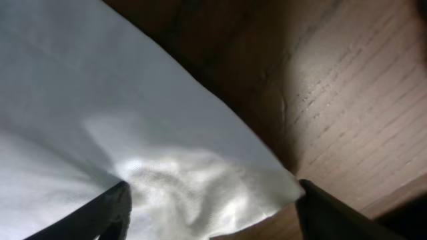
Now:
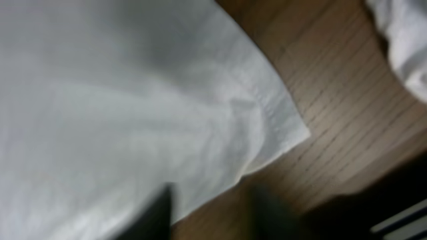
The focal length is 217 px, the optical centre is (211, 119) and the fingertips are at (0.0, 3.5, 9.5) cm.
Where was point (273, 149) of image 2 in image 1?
[254, 214]
